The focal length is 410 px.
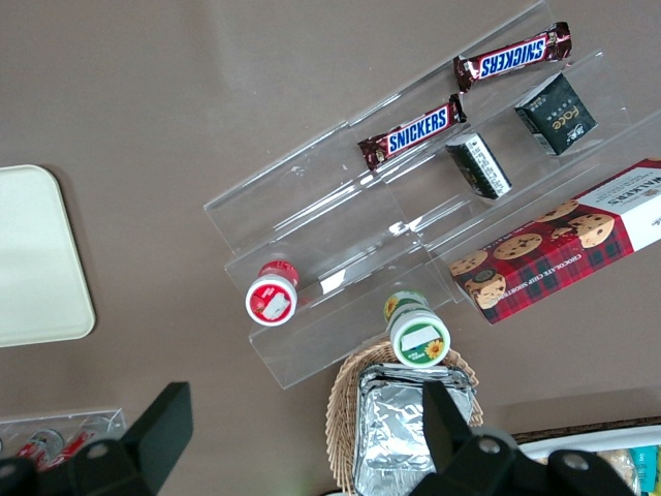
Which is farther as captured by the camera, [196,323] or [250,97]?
[196,323]

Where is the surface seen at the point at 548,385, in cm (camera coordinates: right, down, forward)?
(32.9, 21.9, 64.1)

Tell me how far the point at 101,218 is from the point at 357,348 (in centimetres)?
39.3

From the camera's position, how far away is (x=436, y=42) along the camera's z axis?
20.64 inches

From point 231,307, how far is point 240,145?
0.764 ft

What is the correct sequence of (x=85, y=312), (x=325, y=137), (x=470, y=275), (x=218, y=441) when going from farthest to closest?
(x=218, y=441) → (x=85, y=312) → (x=325, y=137) → (x=470, y=275)

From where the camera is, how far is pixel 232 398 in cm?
63.8

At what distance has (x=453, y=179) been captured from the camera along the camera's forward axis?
22.20 inches

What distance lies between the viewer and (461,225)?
1.866 feet

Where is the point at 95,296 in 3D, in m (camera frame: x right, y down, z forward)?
(-0.349, 0.074, 0.596)

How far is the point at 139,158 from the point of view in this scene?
547 mm

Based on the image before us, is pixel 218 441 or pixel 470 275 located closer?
pixel 470 275

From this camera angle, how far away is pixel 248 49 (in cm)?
52.2

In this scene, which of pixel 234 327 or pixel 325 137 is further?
pixel 234 327

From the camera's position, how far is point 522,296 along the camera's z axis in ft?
1.261

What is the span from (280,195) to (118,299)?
283 millimetres

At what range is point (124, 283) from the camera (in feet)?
1.940

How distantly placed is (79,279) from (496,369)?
2.060 feet

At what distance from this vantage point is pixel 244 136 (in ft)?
1.788

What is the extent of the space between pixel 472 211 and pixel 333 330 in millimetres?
254

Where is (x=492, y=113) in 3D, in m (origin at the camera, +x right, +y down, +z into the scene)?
(0.201, -0.170, 0.532)

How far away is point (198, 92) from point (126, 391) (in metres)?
0.460

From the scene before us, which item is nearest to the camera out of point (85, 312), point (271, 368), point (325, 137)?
point (271, 368)
